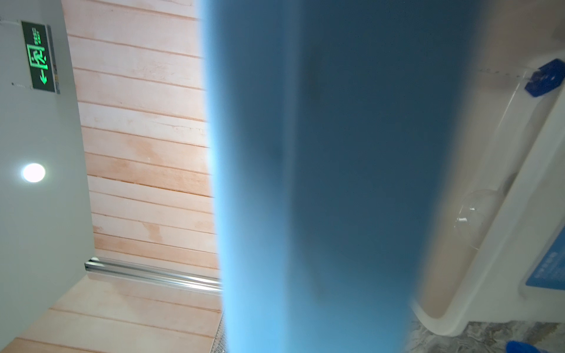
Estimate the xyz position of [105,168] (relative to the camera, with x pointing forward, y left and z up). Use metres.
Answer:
(0.595, 0.517, 0.038)

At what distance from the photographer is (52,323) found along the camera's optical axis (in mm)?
513

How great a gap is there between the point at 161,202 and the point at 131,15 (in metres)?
0.458

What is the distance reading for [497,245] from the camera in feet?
0.501

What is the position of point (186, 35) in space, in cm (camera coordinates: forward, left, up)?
(48.4, 22.2, 33.7)

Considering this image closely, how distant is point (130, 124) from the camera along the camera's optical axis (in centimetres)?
55.6

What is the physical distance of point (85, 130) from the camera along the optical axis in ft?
1.858

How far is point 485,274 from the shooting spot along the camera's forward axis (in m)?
0.159

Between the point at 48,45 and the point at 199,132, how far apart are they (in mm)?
1384

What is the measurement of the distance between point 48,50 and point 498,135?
1.983m

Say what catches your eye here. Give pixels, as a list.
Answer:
- blue-capped tube (543,78)

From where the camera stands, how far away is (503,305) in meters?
0.178

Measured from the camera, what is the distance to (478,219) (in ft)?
1.088

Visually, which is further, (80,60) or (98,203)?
(98,203)

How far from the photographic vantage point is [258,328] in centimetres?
6.7

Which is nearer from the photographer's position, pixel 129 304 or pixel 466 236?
pixel 466 236

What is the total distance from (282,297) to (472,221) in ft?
1.380

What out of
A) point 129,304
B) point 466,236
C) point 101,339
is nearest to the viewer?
point 466,236
